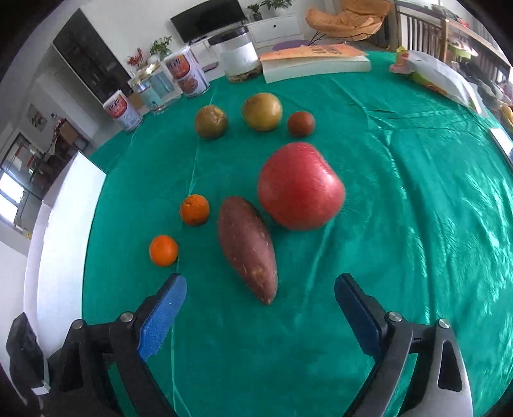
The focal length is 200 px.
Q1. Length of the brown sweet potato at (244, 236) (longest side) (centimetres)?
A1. 8.7 cm.

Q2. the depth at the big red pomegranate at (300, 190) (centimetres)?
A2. I'd say 12.5 cm.

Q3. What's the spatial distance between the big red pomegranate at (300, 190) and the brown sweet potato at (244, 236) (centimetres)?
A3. It's about 5.1 cm.

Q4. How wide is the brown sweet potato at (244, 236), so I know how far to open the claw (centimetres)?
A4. It measures about 3.6 cm.

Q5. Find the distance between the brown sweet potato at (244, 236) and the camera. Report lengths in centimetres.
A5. Looks like 14.2 cm.

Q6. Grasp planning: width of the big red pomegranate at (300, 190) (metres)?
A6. About 0.055 m across.

